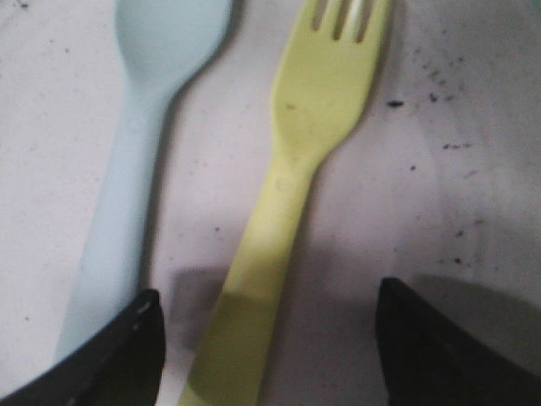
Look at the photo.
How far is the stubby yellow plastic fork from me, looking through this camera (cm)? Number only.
11.8
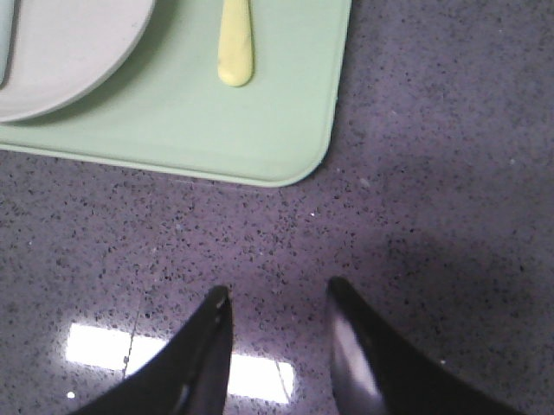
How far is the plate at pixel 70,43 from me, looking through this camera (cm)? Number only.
28.6
